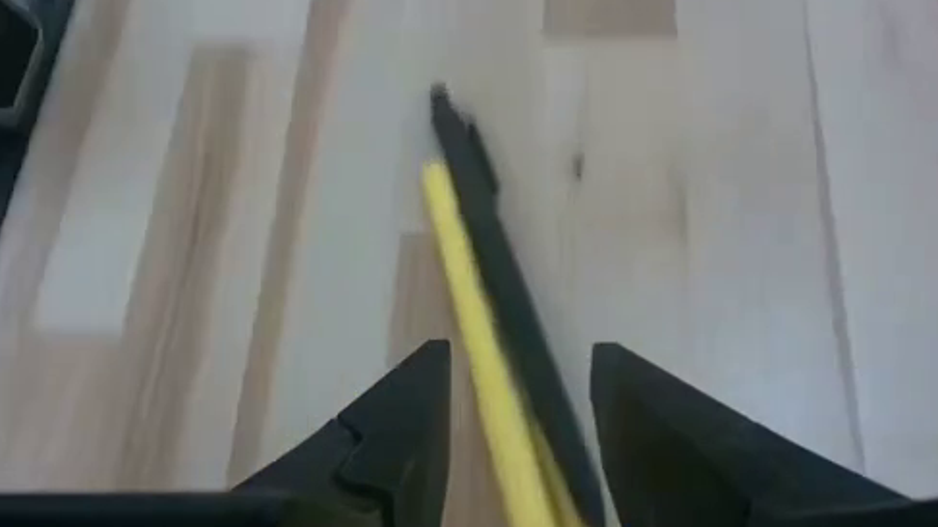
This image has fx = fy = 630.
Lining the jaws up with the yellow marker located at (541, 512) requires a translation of 1 cm right and 6 cm down.
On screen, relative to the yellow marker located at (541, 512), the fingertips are higher.
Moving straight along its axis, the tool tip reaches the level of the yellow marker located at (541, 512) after 3 cm.
